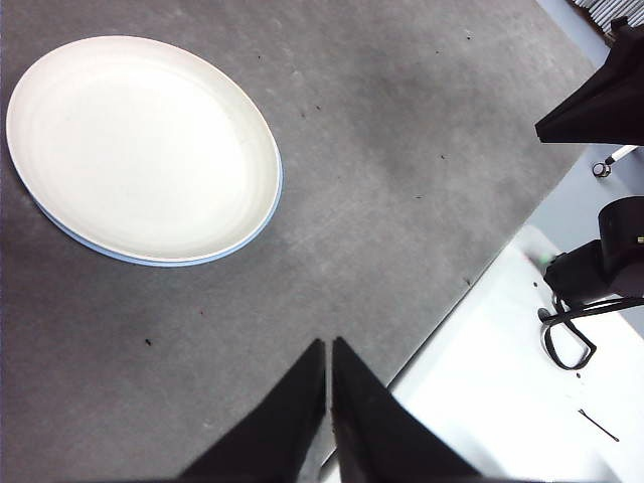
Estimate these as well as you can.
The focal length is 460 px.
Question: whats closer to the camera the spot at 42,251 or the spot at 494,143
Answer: spot at 42,251

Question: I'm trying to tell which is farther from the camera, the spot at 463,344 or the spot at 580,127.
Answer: spot at 463,344

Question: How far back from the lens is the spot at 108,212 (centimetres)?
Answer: 35

